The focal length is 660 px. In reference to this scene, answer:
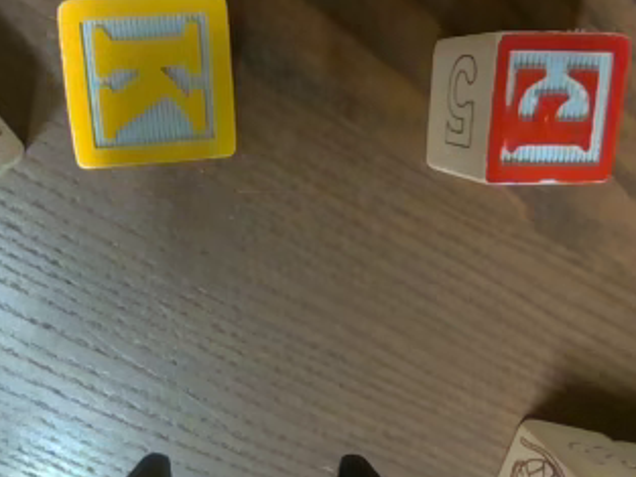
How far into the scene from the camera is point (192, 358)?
0.164 meters

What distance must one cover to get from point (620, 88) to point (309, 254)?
0.076 metres

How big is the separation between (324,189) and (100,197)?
53 mm

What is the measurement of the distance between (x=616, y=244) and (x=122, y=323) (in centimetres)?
13.2

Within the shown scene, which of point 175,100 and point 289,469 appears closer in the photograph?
point 175,100

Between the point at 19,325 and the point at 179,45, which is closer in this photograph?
the point at 179,45

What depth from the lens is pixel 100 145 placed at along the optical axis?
0.389 feet

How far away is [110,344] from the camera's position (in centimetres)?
15.8

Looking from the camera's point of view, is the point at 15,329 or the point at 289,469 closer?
the point at 15,329

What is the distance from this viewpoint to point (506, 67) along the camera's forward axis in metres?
0.135

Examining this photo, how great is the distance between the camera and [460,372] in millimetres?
184

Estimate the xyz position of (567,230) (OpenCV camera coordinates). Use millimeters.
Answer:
(65, -2, 182)

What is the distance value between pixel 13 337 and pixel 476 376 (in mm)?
122

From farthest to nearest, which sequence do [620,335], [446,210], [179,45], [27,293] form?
[620,335], [446,210], [27,293], [179,45]

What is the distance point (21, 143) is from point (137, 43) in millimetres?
45

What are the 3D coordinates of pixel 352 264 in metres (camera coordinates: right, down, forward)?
(0.008, 0.007, 0.169)

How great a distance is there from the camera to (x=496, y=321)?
0.183m

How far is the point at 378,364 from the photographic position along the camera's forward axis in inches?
6.98

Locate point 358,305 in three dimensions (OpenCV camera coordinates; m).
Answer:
(0.010, 0.017, 0.172)

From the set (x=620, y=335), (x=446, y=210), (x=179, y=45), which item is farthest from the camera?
(x=620, y=335)

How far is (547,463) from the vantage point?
0.582 ft

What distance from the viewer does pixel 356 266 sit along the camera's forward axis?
0.556 ft
